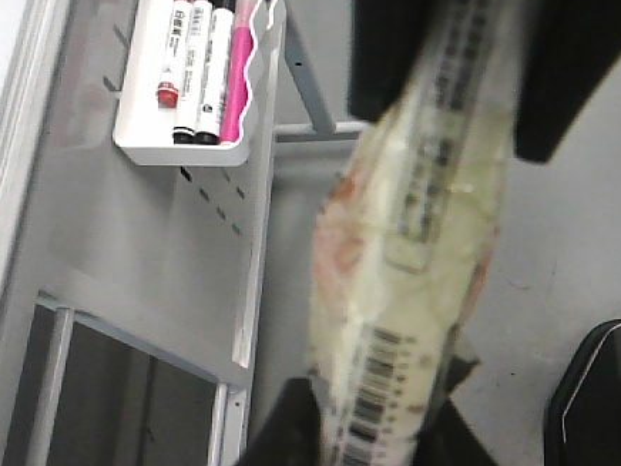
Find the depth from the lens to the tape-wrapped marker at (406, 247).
about 0.085 m
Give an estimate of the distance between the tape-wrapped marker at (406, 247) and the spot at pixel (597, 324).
about 1.018 m
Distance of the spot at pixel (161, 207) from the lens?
about 0.518 m
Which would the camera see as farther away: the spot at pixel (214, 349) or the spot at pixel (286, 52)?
the spot at pixel (286, 52)
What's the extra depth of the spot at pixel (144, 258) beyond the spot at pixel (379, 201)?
about 0.401 m
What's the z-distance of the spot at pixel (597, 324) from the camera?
about 1.008 m
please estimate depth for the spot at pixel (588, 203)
about 1.078 m
